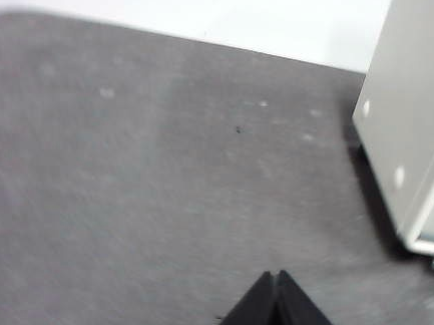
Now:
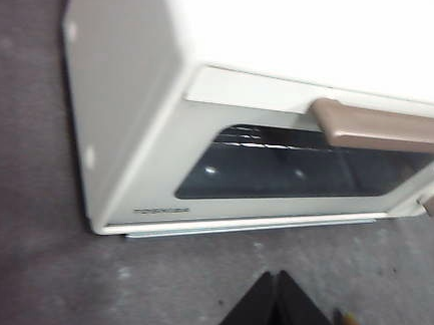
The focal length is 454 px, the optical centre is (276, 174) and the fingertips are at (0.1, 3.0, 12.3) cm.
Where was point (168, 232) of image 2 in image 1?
out of view
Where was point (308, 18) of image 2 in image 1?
out of view
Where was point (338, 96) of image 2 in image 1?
out of view
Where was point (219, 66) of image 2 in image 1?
out of view
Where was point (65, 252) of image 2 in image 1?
[375, 271]
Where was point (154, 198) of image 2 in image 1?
out of view
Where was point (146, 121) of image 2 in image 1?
out of view
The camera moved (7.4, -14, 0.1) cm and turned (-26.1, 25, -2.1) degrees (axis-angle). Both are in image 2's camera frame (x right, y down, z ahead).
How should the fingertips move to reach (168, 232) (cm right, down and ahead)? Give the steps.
Match in image 1: out of view, so can't triangulate
Depth by eye ≈ 35.7 cm
Right of the camera = (x − centre x) × depth ÷ focal length = (168 − 276) × 35.7 ÷ 454 = -8.5 cm
Down from the camera = (y − centre y) × depth ÷ focal length = (232 − 174) × 35.7 ÷ 454 = 4.6 cm
Offset = (right, down, depth) − fingertips = (-8.5, 4.6, 35.7) − (0.1, 3.0, 12.3) = (-8.6, 1.6, 23.4) cm
Between the fingers? no
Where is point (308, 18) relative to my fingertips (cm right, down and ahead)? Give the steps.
Match in image 1: out of view, so can't triangulate
Depth by eye ≈ 26.4 cm
Right of the camera = (x − centre x) × depth ÷ focal length = (308 − 276) × 26.4 ÷ 454 = 1.9 cm
Down from the camera = (y − centre y) × depth ÷ focal length = (18 − 174) × 26.4 ÷ 454 = -9.1 cm
Offset = (right, down, depth) − fingertips = (1.9, -9.1, 26.4) − (0.1, 3.0, 12.3) = (1.8, -12.1, 14.1) cm
Between the fingers? no
